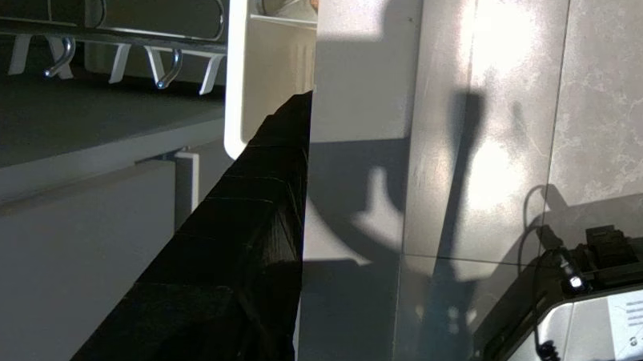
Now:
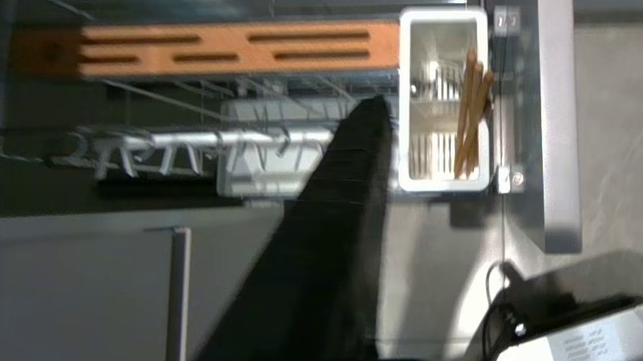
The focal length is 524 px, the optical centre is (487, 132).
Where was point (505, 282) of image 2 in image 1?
[546, 207]
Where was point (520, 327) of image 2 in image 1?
[576, 281]
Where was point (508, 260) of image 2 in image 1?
[551, 185]
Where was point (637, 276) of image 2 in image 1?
out of view
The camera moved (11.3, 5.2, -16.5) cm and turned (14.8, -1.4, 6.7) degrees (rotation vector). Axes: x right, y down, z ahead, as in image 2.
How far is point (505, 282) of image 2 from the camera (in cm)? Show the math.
In image 1: (546, 207)
Lens distortion: small
With the camera's turn undone = (546, 207) rotated by (-14.8, 1.4, -6.7) degrees = (581, 345)
Parallax in x = 581 - 505 = 76 px
Pixels from centre = 581 - 487 = 94 px
Depth = (focal length × move right - pixels from centre × move ahead) / parallax = (524 × 11.3 - 94 × (-16.5)) / 76 = (5921.2 - (-1551)) / 76 = 7472.2 / 76 = 98.3 cm
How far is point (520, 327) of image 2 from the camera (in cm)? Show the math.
In image 1: (576, 281)
Lens distortion: small
With the camera's turn undone = (576, 281) rotated by (-14.8, 1.4, -6.7) degrees = (628, 429)
Parallax in x = 628 - 520 = 108 px
Pixels from centre = 628 - 487 = 141 px
Depth = (focal length × move right - pixels from centre × move ahead) / parallax = (524 × 11.3 - 141 × (-16.5)) / 108 = (5921.2 - (-2326.5)) / 108 = 8247.7 / 108 = 76.4 cm
